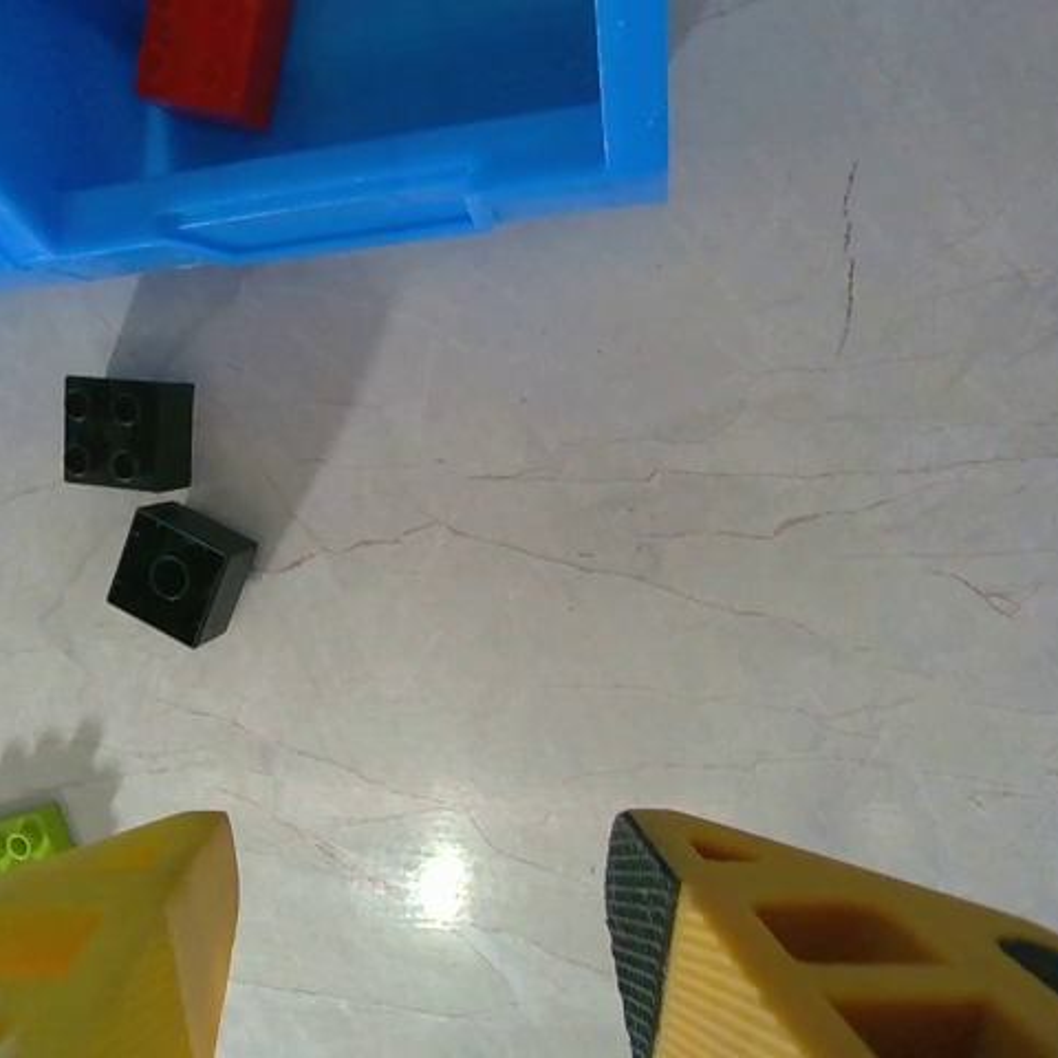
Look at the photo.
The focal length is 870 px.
the black cube at (184,567)_width (mm): 36
lens-to-blue tray at (380,104) distance (mm): 232
